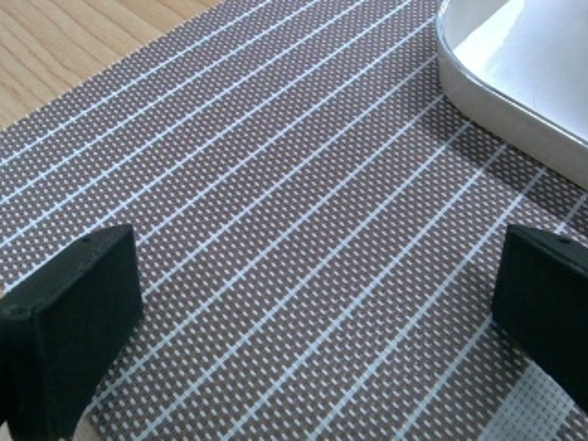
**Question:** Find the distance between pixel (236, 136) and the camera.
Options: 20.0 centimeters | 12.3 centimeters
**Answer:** 12.3 centimeters

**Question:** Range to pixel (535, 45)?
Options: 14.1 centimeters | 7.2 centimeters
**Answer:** 14.1 centimeters

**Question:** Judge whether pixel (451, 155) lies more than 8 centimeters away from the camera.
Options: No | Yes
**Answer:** Yes

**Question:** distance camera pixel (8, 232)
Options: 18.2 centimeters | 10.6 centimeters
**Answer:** 10.6 centimeters

